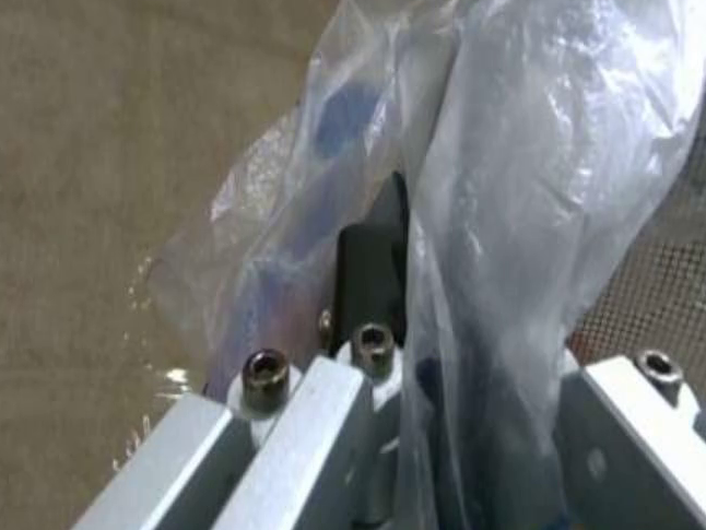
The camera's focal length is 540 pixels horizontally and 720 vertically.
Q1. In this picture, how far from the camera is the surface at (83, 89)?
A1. About 78.7 cm

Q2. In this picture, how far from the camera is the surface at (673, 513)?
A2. About 6.7 cm

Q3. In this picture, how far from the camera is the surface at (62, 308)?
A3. About 60.1 cm

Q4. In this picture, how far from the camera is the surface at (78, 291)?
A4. About 61.8 cm

